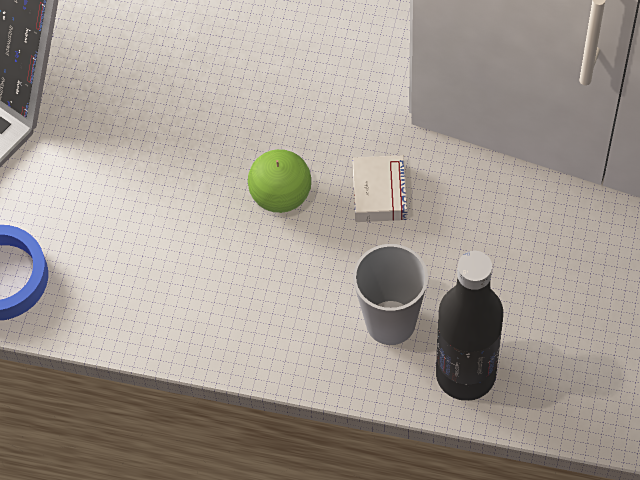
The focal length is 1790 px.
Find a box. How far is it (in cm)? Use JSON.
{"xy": [379, 188], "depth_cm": 185.2}
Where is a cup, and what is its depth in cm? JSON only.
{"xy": [390, 288], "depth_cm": 179.1}
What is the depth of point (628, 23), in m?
1.613
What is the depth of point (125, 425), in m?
2.610
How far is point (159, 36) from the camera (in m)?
1.980
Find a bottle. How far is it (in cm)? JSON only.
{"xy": [469, 331], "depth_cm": 162.9}
